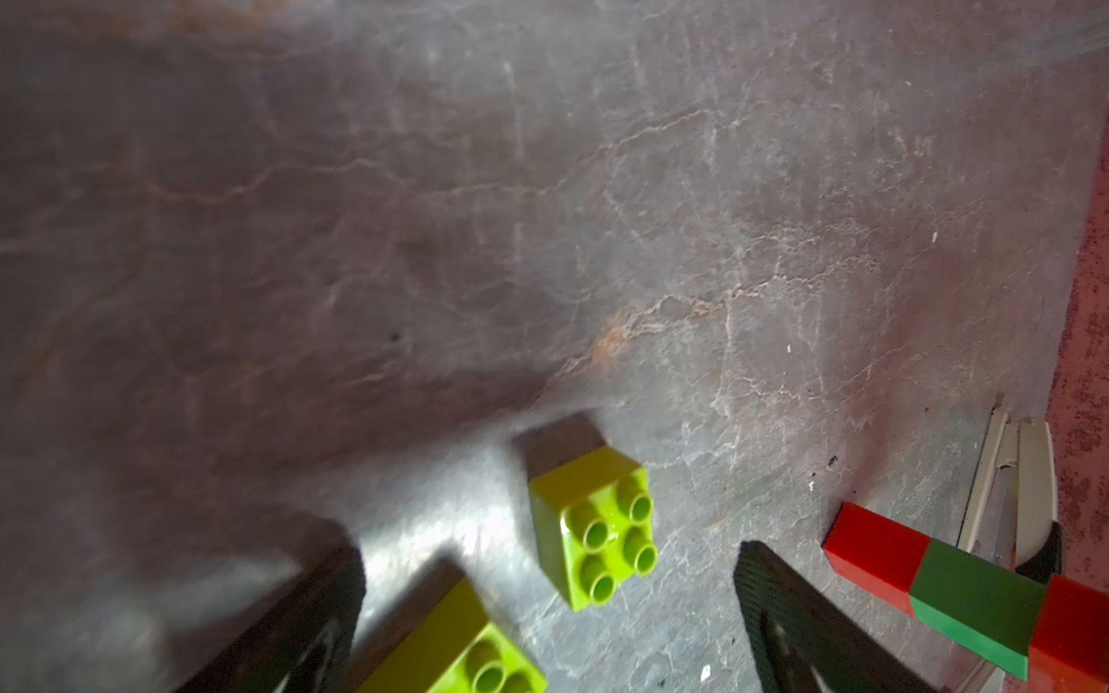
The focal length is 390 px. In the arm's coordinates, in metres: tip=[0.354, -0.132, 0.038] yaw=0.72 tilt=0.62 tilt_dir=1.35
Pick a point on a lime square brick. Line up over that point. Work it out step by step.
Lime square brick: pixel (591, 499)
Spot straight below the gripper: (507, 512)
Gap right in the picture ≈ 0.017 m
Gap up in the picture ≈ 0.009 m
Picture right, in the arm's axes = (cos(yaw), sin(yaw)) = (cos(0.72), sin(0.72)) = (0.752, 0.659)
Picture up, in the arm's axes = (-sin(yaw), cos(yaw)) = (-0.659, 0.752)
Move = gap right × picture right + gap up × picture up = 0.017 × (0.752, 0.659) + 0.009 × (-0.659, 0.752) = (0.007, 0.018) m
Goal = tip + move = (0.354, -0.132) + (0.007, 0.018) = (0.361, -0.114) m
Length of the move = √(0.007² + 0.018²) = 0.019 m
Lined up before the move (within 0.02 m)? 0.019 < 0.02, so yes
